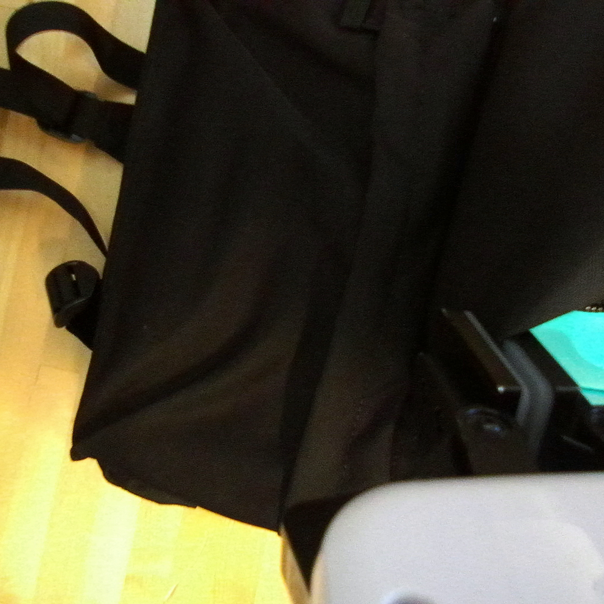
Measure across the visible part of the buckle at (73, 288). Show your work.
Physical size ≈ 3.0 cm
Endpoints: (67, 261), (80, 313)
Size in the image = √((80 - 67)² + (313 - 261)²) = 54 px
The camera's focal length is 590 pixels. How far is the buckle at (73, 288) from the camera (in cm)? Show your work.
Distance from the camera = focal length × physical size / size in the image = 590 × 3.0 / 54 = 32.8 cm
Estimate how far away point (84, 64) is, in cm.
38.6
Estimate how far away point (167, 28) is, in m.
0.314
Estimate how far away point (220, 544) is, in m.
0.379
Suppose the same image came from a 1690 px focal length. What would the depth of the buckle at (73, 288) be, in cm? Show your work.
Distance from the camera = focal length × physical size / size in the image = 1690 × 3.0 / 54 = 93.9 cm
